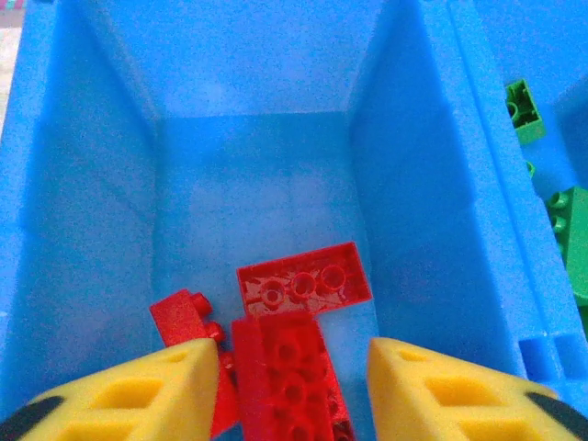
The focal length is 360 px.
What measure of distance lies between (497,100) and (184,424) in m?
0.13

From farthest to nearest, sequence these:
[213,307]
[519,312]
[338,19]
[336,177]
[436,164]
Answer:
1. [336,177]
2. [213,307]
3. [338,19]
4. [436,164]
5. [519,312]

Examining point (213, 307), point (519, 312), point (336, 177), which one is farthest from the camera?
point (336, 177)

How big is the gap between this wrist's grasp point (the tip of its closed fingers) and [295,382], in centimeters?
5.9

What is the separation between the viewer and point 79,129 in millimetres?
138

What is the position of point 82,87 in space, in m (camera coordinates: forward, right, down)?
(0.141, -0.082, -0.053)

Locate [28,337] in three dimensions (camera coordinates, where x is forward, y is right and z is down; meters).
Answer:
(0.100, -0.073, 0.033)

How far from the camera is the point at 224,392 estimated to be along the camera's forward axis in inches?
6.05

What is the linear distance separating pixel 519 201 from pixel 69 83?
0.526 ft

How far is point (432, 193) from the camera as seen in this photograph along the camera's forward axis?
134mm

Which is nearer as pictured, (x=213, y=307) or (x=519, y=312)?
(x=519, y=312)

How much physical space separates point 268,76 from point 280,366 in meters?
0.16

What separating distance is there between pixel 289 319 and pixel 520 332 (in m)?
0.09

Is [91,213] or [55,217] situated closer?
[55,217]

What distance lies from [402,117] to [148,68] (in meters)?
0.14

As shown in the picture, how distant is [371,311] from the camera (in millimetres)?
201

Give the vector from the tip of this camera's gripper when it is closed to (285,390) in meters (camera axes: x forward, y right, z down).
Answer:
(0.054, -0.002, 0.034)

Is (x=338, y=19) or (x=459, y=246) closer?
(x=459, y=246)

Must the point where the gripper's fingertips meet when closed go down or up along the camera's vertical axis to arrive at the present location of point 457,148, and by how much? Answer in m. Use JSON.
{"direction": "up", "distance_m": 0.059}

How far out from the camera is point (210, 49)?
18.7 cm

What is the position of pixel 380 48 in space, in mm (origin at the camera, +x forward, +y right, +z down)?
(175, 45, -85)

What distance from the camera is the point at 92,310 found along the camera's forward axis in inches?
5.34

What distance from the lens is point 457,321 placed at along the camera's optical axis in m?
0.12

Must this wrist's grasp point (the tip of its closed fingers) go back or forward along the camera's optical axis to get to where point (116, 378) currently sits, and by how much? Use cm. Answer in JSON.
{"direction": "back", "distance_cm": 2.3}

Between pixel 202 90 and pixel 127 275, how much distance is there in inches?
4.56

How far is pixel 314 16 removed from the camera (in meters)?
0.17

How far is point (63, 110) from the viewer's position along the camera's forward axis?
12.7 cm
